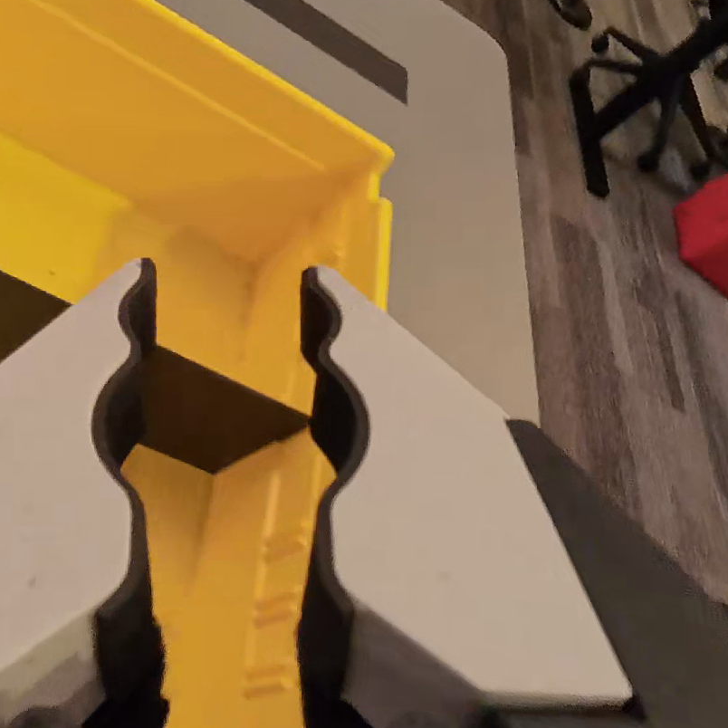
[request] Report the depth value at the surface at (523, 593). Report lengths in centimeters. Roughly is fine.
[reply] 8 centimeters
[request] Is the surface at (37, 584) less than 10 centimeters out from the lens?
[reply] Yes
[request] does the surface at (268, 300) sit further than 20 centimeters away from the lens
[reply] Yes
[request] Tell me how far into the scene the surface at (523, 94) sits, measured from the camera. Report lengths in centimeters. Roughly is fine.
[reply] 248 centimeters
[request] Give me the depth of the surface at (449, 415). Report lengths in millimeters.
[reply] 98 millimeters
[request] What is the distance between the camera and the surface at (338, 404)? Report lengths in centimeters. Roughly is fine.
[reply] 10 centimeters
